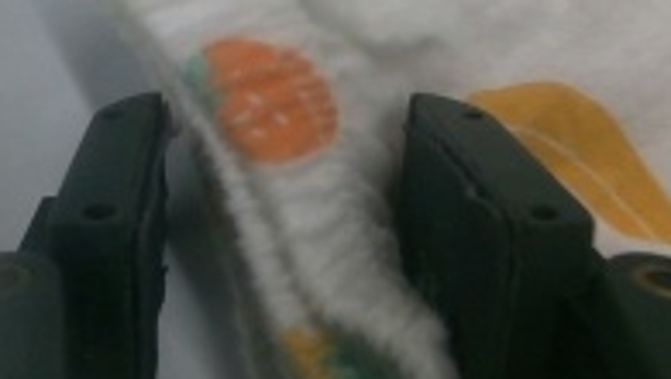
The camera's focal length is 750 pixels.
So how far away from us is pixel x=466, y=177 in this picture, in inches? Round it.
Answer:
3 in.
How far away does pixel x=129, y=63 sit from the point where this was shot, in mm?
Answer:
115 mm.
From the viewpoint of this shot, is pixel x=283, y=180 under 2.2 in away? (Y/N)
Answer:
N.
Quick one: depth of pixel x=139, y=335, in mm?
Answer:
71 mm.
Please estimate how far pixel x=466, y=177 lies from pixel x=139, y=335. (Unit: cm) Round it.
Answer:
4 cm.
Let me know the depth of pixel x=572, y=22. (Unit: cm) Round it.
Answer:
12 cm.
